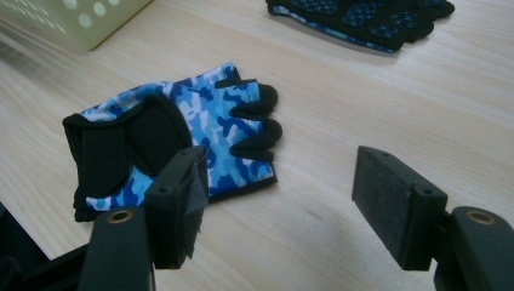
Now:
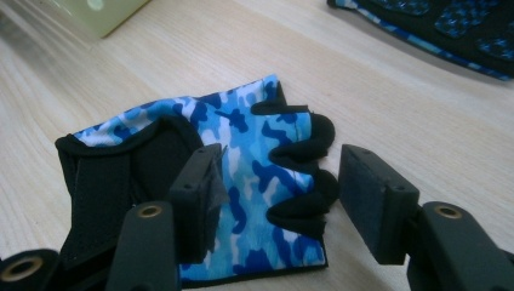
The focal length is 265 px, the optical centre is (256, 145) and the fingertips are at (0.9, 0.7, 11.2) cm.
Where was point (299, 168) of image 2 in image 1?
[251, 117]
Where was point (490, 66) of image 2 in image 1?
[379, 43]
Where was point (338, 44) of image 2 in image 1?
[278, 39]
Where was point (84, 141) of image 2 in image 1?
[86, 117]
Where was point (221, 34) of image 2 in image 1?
[189, 40]
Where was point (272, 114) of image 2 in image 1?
[230, 86]
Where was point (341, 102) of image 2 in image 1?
[282, 77]
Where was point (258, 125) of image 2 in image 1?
[220, 94]
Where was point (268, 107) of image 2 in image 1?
[227, 82]
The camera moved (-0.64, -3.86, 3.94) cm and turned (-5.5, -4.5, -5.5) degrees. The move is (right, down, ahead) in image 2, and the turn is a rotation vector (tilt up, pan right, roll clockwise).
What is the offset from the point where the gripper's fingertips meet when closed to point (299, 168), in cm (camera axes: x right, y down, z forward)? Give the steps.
Match in image 1: (251, 117)
Lens distortion: small
Without the rotation = (251, 117) rotated by (5.5, 4.5, 5.5) degrees = (276, 92)
Shift in y = 92 - 168 = -76 px
Pixels from centre = 92 - 145 = -53 px
Depth = (focal length × move down - pixels from centre × move ahead) / shift = (265 × (-3.86) - (-53) × 3.94) / (-76) = (-1022.9 - (-208.82)) / (-76) = -814.08 / (-76) = 10.7 cm
Right of the camera = (x - centre x) × depth / focal length = (299 - 256) × 10.7 / 265 = 1.7 cm
Down from the camera = (y - centre y) × depth / focal length = (168 - 145) × 10.7 / 265 = 0.9 cm
From the fingertips = (right, down, depth) - fingertips = (1.7, 0.9, 10.7) - (0.9, 0.7, 11.2) = (0.8, 0.2, -0.5) cm
Between the fingers? yes
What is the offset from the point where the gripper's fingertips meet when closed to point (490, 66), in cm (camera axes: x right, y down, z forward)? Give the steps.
Match in image 1: (379, 43)
Lens distortion: small
Without the rotation = (379, 43) rotated by (5.5, 4.5, 5.5) degrees = (423, 22)
Shift in x = 423 - 490 = -67 px
Pixels from centre = 423 - 256 = 167 px
Depth = (focal length × move right - pixels from centre × move ahead) / shift = (265 × (-0.64) - 167 × 3.94) / (-67) = (-169.6 - 657.98) / (-67) = -827.58 / (-67) = 12.4 cm
Right of the camera ≈ 11.1 cm
Down from the camera ≈ -3.8 cm
From the fingertips = (right, down, depth) - fingertips = (11.1, -3.8, 12.4) - (0.9, 0.7, 11.2) = (10.2, -4.5, 1.2) cm
Between the fingers? no
